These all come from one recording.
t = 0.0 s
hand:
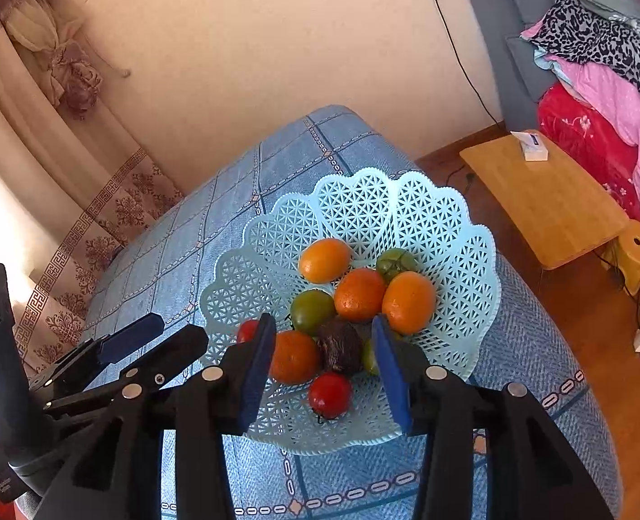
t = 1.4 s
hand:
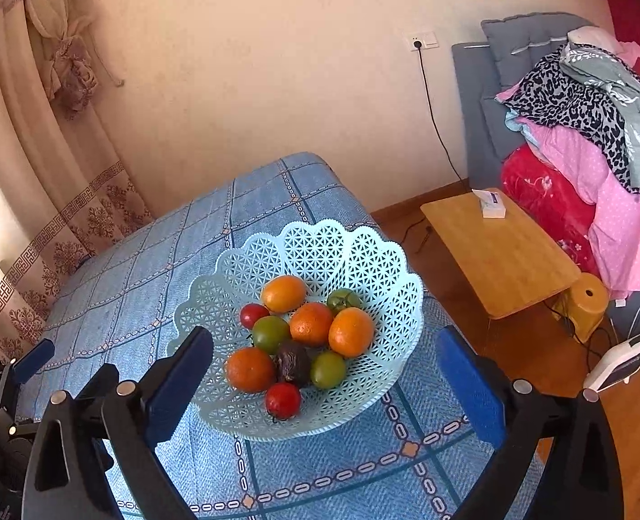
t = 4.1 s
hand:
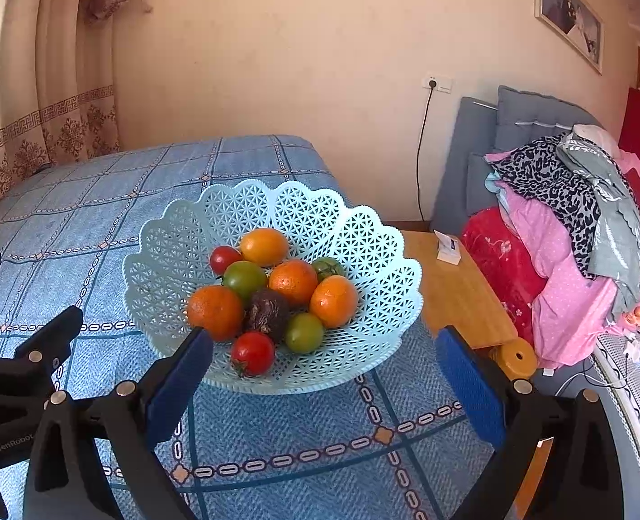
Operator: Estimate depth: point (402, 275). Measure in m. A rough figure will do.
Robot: 0.21 m.
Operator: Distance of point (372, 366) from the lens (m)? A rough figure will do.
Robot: 0.13 m.
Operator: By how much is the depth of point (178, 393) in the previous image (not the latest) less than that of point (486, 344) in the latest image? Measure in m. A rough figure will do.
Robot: 0.64 m.
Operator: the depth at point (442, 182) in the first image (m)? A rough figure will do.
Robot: 1.21 m.
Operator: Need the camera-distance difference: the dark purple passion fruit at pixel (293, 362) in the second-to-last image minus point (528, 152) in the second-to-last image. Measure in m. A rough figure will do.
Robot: -0.73 m.
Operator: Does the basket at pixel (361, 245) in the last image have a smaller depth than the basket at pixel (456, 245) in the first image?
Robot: No.
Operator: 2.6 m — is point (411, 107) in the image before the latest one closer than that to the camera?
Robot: Yes.
